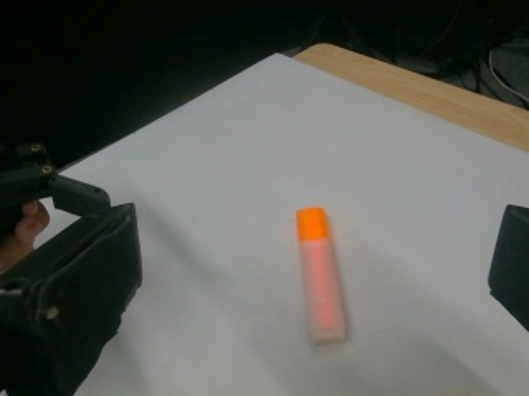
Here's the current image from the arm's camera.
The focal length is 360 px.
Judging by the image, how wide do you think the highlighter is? Approximately 2.6 centimeters
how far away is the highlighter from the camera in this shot Approximately 27.3 centimeters
